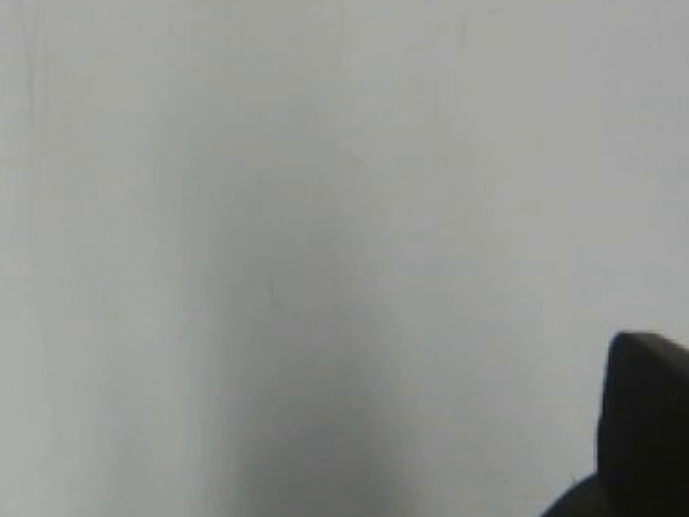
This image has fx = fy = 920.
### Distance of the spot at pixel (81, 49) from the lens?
13.4 in

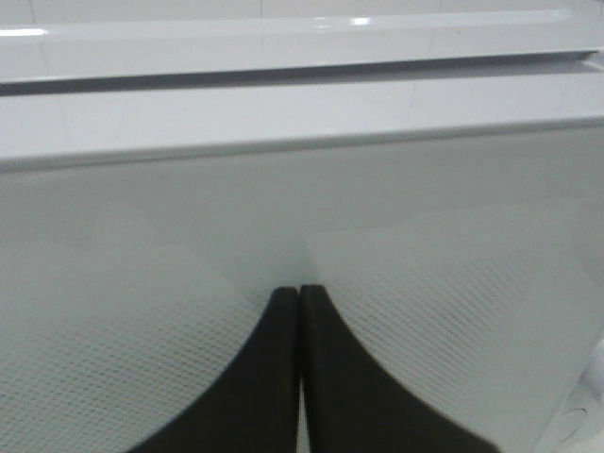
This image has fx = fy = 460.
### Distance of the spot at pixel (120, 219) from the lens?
4.0 in

